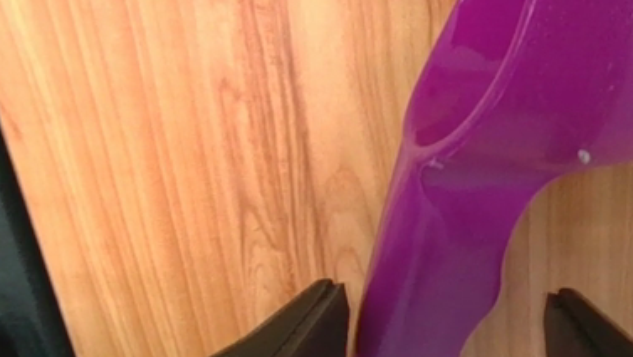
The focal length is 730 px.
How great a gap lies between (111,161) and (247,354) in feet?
0.27

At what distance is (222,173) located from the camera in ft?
0.55

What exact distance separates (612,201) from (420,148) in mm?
58

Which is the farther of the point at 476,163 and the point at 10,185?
the point at 10,185

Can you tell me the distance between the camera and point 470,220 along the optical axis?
0.400ft

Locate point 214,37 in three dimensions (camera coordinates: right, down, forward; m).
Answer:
(-0.020, -0.029, 0.155)

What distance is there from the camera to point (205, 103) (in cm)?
16.2

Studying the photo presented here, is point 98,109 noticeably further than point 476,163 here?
Yes

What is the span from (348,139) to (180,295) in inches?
2.39

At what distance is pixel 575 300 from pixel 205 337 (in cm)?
10.1

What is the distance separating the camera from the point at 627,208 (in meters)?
0.15

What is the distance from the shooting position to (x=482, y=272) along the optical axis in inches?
5.08

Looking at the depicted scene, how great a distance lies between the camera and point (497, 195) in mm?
117

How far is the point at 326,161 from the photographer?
0.16m

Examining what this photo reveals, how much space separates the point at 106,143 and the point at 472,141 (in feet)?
0.32

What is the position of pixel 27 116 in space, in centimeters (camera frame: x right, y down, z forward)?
(-6.2, -1.3, 17.3)

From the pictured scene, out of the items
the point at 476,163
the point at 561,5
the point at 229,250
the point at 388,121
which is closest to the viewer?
the point at 561,5

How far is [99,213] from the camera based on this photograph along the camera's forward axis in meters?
0.18

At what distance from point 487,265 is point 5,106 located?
11.2 cm

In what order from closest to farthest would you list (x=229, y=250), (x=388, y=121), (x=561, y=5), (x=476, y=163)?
1. (x=561, y=5)
2. (x=476, y=163)
3. (x=388, y=121)
4. (x=229, y=250)

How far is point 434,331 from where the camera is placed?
0.452ft

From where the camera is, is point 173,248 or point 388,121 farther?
point 173,248

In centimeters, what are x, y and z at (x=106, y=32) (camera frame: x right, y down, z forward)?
(-4.2, -3.0, 16.0)
